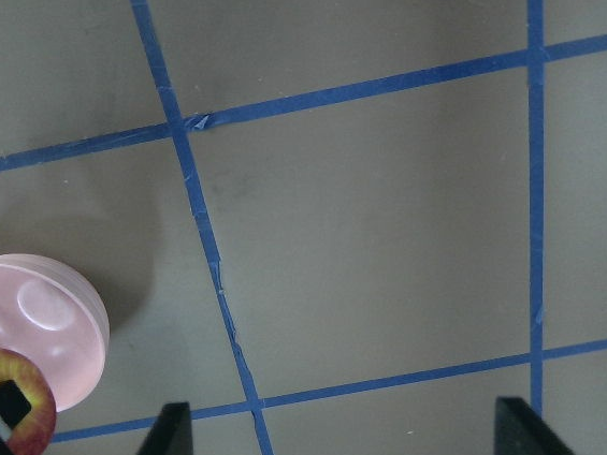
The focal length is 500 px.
**Question:** Tell me how far into the scene the spot at x=191, y=356 sits, measured from the camera. I need it in cm. Tell me briefly.
**Answer:** It's 39.1 cm away.

**Question:** Tell me how far into the scene the spot at x=139, y=56 sits, measured from the camera. I need it in cm. Tell me briefly.
**Answer:** It's 30.5 cm away.

**Question:** Tell me how far into the scene the spot at x=313, y=140 sits, measured from the camera. I need it in cm. Tell me briefly.
**Answer:** It's 32.7 cm away.

**Question:** Tell me how far into the scene the spot at x=302, y=272 sits, measured from the camera. I need it in cm. Tell me briefly.
**Answer:** It's 36.4 cm away.

**Question:** Tell me how far into the scene the spot at x=486, y=161 sits, measured from the camera. I need it in cm. Tell me briefly.
**Answer:** It's 33.6 cm away.

